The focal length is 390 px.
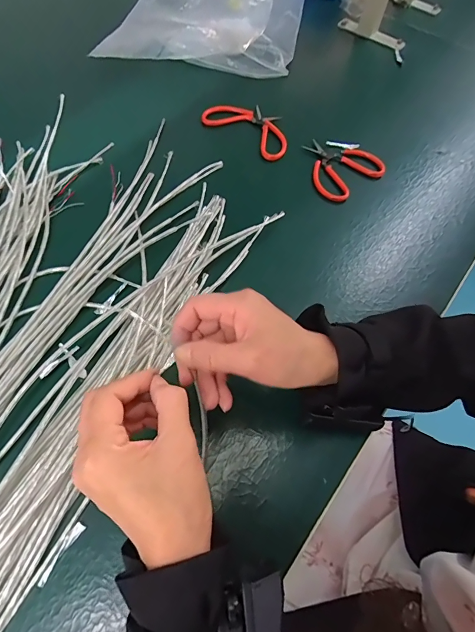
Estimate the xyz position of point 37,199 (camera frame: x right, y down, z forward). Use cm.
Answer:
(-23.8, -14.0, 45.0)

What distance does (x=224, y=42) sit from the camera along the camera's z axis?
0.599 metres

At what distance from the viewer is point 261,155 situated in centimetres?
52.5

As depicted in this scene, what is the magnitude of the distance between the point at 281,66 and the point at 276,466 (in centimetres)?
58.3

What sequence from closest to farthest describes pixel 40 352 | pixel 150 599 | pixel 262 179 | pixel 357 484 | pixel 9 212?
pixel 150 599 < pixel 40 352 < pixel 9 212 < pixel 262 179 < pixel 357 484

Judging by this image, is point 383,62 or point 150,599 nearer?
point 150,599

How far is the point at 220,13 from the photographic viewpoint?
0.645 metres

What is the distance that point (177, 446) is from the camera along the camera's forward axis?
246 millimetres

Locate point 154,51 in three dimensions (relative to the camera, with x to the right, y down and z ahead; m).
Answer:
(-0.128, -0.409, 0.574)

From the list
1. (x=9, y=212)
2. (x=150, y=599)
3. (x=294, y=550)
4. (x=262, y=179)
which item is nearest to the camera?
(x=150, y=599)

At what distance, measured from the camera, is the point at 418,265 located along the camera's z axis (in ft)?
1.492

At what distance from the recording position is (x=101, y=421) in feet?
0.772

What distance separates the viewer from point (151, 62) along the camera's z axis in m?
0.570

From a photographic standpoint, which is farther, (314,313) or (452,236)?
(452,236)

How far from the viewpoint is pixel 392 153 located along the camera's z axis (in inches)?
31.39

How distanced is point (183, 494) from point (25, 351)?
0.228m

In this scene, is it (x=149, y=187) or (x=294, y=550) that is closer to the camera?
(x=294, y=550)

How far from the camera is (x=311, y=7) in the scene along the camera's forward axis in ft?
2.307

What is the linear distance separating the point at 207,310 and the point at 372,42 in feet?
2.163

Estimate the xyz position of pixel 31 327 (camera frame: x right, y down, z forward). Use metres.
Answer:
(-0.203, 0.011, 0.378)

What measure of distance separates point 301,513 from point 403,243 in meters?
0.322

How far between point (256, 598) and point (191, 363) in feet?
0.481

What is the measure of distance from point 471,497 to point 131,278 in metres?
0.450
